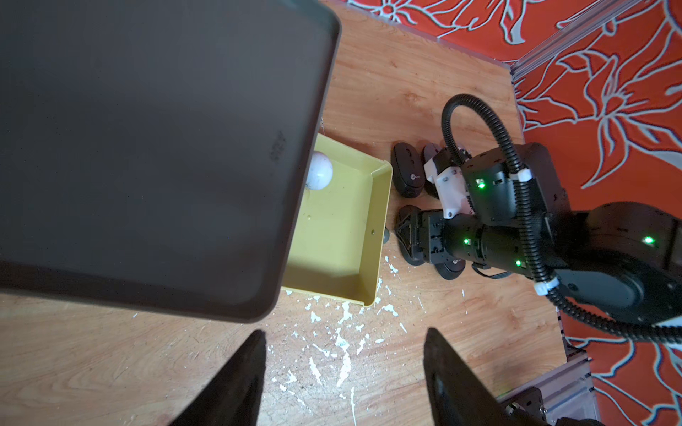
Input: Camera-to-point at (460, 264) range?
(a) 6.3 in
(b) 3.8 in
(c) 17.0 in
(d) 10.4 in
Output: c
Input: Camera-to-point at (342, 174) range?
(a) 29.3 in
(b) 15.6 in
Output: b
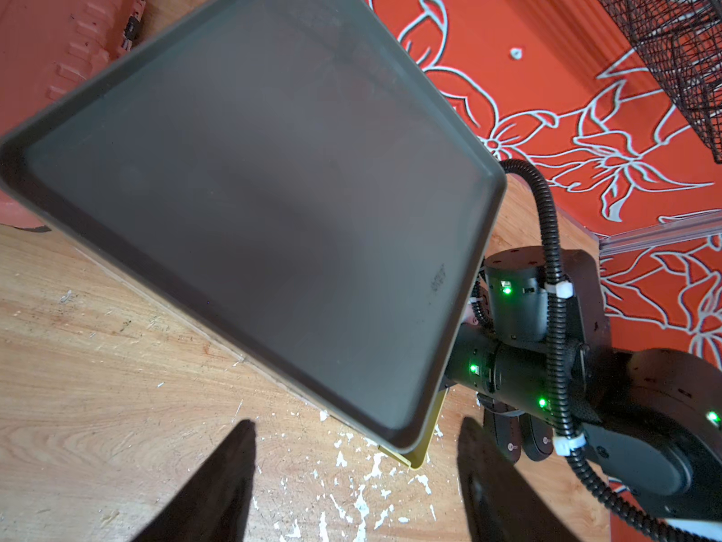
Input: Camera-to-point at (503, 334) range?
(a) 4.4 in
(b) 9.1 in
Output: b
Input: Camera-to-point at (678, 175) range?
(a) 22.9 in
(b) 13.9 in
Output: a
